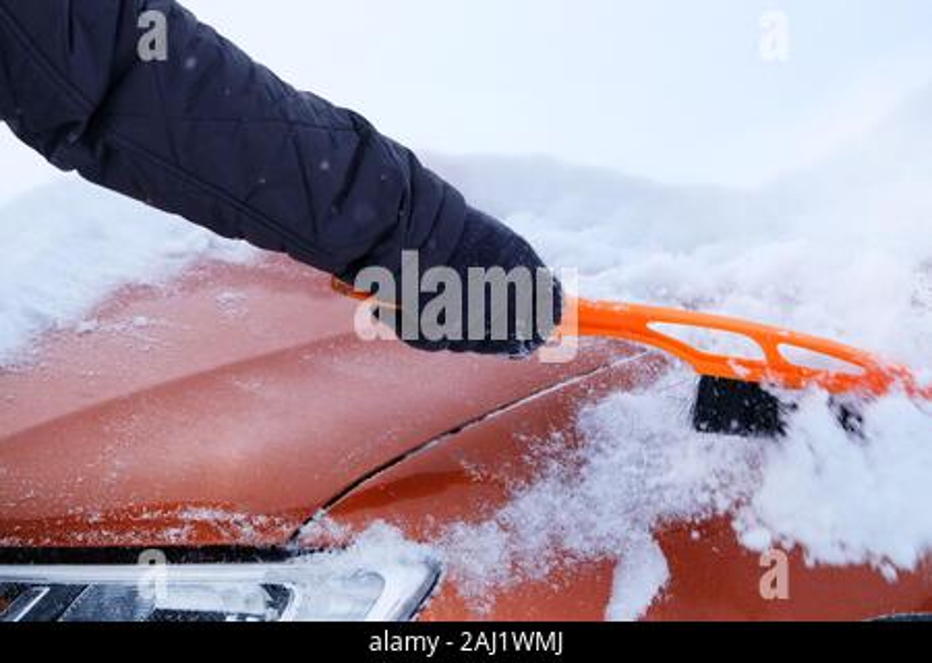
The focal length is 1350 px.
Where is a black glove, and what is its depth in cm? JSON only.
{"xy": [491, 320], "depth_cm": 97.2}
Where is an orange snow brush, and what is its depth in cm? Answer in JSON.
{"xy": [740, 376], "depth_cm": 101.9}
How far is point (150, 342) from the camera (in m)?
1.050
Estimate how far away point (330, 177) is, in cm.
92.1
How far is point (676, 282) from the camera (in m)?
1.235
